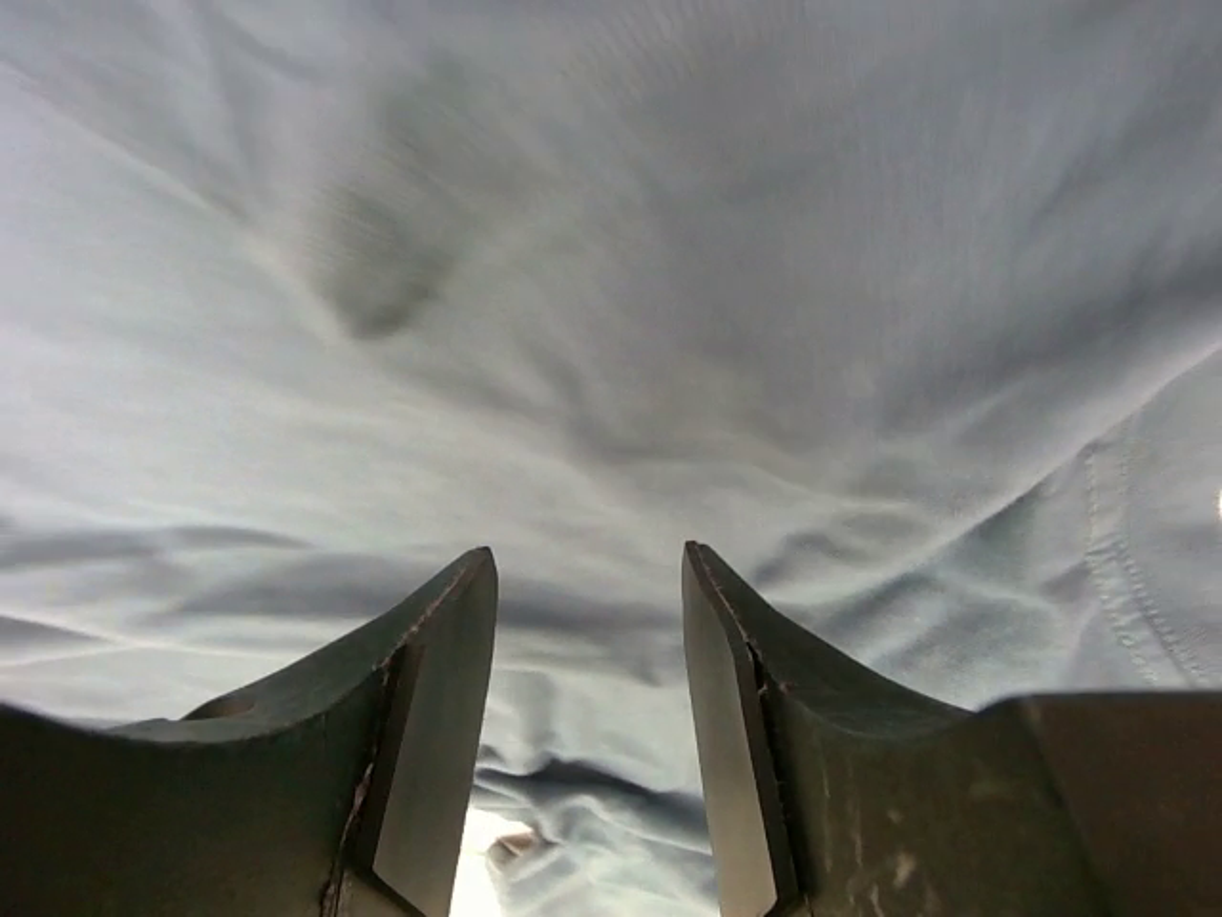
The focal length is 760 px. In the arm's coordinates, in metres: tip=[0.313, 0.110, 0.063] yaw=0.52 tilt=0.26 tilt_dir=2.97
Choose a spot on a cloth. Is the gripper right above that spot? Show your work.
Cloth: pixel (829, 291)
Going straight down, the gripper lands at: (624, 440)
Gap right in the image ~ 0.040 m
Gap up in the image ~ 0.043 m
Image right, in the arm's axes = (cos(yaw), sin(yaw)) = (cos(0.52), sin(0.52)) = (0.868, 0.497)
Image up, in the arm's axes = (-sin(yaw), cos(yaw)) = (-0.497, 0.868)
Move = gap right * image right + gap up * image up = 0.040 * (0.868, 0.497) + 0.043 * (-0.497, 0.868) = (0.013, 0.057) m
Goal = tip + move = (0.313, 0.110) + (0.013, 0.057) = (0.326, 0.167) m
Length of the move = sqrt(0.013**2 + 0.057**2) = 0.058 m
Lined up (within 0.02 m)? 0.058 >= 0.02, so no
